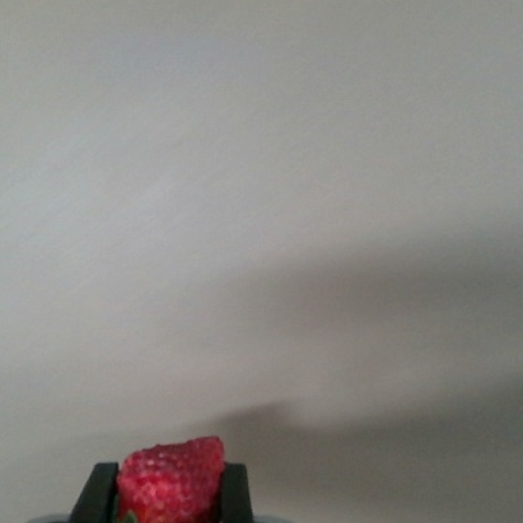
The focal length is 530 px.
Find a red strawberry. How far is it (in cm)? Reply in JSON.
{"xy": [170, 499], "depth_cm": 12.8}
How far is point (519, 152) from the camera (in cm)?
17.4
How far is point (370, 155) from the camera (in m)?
0.182
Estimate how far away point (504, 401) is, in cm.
18.5
